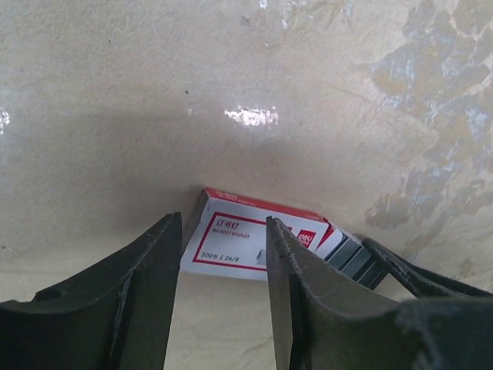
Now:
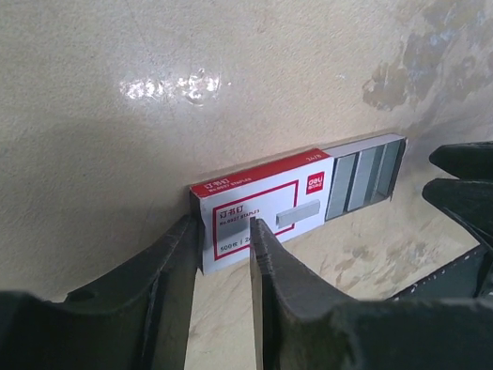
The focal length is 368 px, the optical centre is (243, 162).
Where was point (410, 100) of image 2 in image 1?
[415, 218]
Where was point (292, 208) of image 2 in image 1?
hidden
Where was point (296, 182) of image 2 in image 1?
hidden
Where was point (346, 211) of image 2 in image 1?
hidden
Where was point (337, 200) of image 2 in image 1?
hidden
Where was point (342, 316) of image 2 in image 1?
on the gripper
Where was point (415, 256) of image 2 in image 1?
hidden
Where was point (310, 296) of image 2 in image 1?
on the gripper
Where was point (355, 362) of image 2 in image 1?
on the gripper
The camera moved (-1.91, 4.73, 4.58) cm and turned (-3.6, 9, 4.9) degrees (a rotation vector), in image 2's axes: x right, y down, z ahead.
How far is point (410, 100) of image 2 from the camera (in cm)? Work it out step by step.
In image 1: (415, 218)
Lens distortion: small
Corrected for the turn = (415, 218) rotated by (3.6, -9, -4.9) degrees = (351, 180)
Disparity in y = 180 - 100 = 80 px
Pixels from centre = 180 - 162 = 18 px
Depth = (focal length * move down - pixels from centre * move ahead) / disparity = (368 * 4.73 - 18 * 4.58) / 80 = (1740.64 - 82.44) / 80 = 1658.2 / 80 = 20.7 cm
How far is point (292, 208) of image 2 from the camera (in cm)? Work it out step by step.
In image 1: hidden, so can't triangulate
Depth by eye ≈ 16.7 cm
